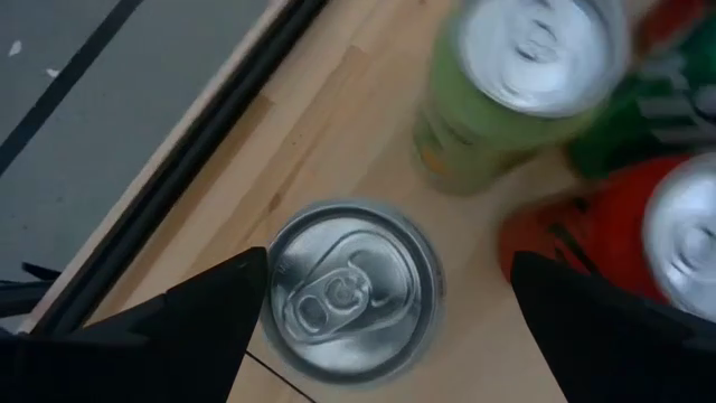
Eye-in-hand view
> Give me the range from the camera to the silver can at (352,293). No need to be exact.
105 mm.
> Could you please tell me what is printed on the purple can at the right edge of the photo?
There is no purple can at the right edge; the can there is red.
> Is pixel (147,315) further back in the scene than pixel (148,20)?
No.
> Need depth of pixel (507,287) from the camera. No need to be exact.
216 mm.
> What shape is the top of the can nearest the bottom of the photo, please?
Round, like a circle
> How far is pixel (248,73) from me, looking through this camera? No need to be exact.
276 mm.
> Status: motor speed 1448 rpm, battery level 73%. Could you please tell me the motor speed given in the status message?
The motor speed is 1448 rpm.
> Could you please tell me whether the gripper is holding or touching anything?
The gripper's jaws are open on either side of a can, and it does not appear to be holding anything.
